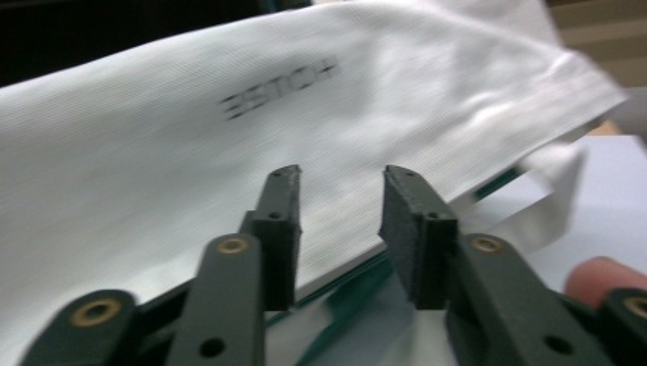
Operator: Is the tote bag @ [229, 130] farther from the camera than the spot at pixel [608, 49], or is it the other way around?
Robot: The spot at pixel [608, 49].
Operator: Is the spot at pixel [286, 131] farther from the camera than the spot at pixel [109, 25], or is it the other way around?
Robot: The spot at pixel [109, 25].
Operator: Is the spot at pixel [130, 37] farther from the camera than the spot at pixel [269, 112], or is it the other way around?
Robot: The spot at pixel [130, 37].
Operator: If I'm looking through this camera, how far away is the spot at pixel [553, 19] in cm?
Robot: 121 cm.
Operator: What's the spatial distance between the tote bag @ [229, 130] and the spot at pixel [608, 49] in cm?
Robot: 158 cm.
